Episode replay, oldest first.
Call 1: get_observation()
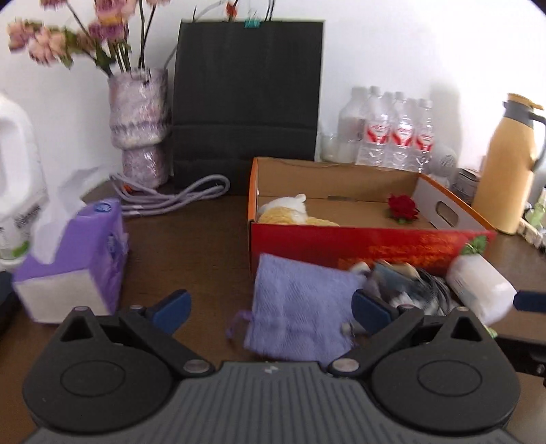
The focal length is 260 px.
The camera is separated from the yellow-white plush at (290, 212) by 27.5 centimetres.
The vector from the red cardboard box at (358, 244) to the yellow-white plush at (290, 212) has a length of 8.2 centimetres.
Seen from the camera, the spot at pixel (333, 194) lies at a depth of 44.1 centimetres.
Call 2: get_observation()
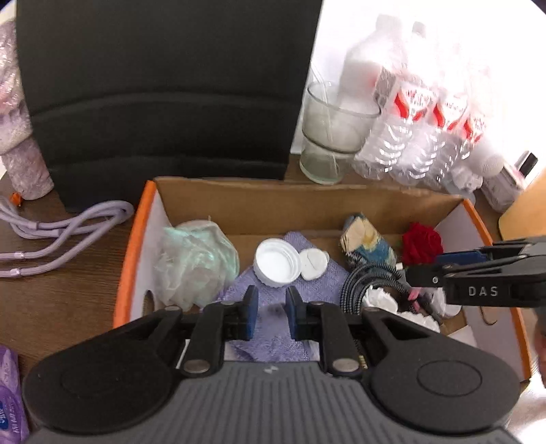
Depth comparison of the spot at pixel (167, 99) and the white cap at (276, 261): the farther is the white cap at (276, 261).
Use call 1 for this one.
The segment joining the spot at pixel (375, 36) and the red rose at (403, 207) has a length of 38.0 centimetres.
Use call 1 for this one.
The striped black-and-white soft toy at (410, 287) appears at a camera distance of 20.1 centimetres.
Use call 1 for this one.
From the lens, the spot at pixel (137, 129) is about 39.1 centimetres away.
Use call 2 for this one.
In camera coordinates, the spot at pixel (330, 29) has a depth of 21.1 centimetres.
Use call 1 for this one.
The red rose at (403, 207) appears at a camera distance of 39.4 centimetres.
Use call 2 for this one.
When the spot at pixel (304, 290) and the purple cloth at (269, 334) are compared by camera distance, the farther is the spot at pixel (304, 290).
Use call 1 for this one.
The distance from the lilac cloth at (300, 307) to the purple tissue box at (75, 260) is 18.8 centimetres.
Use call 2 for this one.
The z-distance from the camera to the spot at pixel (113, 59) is 12.7 centimetres.
